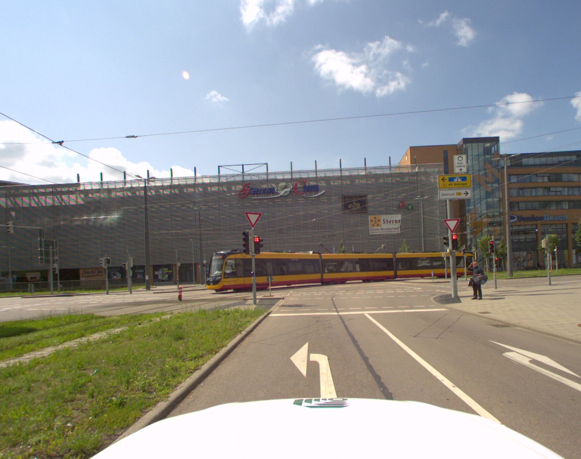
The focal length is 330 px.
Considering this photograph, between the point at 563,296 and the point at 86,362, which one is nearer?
the point at 86,362

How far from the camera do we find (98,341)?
7603mm

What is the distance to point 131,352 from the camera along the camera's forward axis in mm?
6210

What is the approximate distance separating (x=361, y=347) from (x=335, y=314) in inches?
202

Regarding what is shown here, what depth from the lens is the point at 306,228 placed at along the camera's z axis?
72.4m

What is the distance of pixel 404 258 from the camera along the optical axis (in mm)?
40391

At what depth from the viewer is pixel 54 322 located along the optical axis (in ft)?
37.3

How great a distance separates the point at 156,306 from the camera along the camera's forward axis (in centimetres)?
1735

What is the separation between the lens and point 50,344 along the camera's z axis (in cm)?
758

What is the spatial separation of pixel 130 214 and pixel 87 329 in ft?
242

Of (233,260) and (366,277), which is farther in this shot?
(366,277)

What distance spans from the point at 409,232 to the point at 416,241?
2493 millimetres

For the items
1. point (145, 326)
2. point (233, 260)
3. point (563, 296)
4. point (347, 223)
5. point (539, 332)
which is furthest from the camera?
point (347, 223)

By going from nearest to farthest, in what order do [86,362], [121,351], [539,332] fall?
1. [86,362]
2. [121,351]
3. [539,332]

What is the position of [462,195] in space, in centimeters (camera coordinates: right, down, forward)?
(870, -170, 1647)

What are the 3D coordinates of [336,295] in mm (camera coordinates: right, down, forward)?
(2916, 4075, 20235)

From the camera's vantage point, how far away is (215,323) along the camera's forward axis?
383 inches

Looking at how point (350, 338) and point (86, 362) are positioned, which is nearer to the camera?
point (86, 362)

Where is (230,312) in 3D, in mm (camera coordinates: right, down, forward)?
(-2111, 2982, 12058)

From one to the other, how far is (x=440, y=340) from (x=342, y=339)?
2139 mm

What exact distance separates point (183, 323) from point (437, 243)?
225 feet

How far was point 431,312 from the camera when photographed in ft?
37.5

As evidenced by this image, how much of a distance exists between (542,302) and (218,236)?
67454mm
